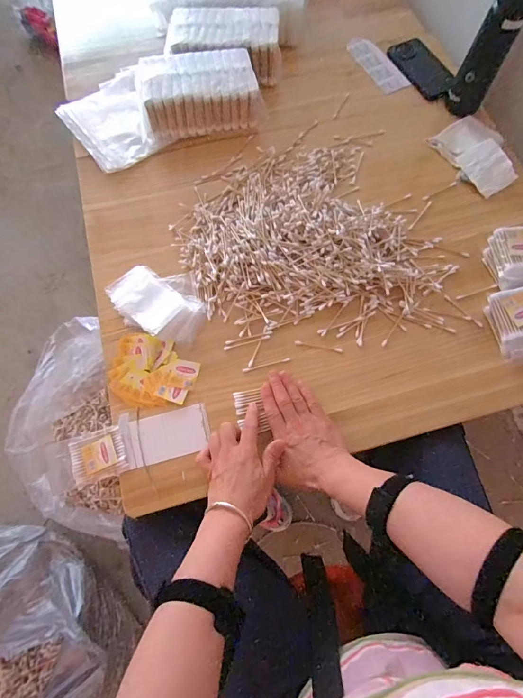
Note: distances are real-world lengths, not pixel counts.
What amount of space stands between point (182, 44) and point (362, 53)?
0.331m

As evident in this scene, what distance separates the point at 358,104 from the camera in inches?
25.61

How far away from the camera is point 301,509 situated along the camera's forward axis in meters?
0.873

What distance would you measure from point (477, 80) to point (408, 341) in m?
0.439

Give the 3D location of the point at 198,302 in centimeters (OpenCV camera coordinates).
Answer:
(-9.2, -6.8, 53.0)

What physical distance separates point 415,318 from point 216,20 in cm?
62.3

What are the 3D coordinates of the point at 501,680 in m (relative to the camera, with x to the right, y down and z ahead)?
(0.140, 0.193, 0.212)

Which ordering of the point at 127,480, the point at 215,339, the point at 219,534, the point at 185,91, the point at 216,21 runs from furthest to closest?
the point at 216,21 > the point at 185,91 > the point at 215,339 > the point at 127,480 > the point at 219,534

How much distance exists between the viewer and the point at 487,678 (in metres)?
0.214

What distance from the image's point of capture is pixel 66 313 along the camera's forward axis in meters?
1.086

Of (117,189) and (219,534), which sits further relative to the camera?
(117,189)

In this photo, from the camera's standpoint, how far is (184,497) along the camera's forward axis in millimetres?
459

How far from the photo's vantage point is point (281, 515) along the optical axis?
78.9cm

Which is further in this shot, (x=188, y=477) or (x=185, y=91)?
(x=185, y=91)

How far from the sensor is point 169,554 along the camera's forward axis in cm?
48.4

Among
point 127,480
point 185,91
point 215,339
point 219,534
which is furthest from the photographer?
point 185,91

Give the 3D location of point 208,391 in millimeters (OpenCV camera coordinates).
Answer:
(-72, 59, 497)

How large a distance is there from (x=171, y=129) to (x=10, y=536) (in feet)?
2.930

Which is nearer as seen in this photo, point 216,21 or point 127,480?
point 127,480

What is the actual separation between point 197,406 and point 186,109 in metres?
0.488

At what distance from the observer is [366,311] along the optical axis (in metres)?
0.526

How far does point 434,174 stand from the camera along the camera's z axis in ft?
1.957

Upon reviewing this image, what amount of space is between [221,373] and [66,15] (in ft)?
2.876
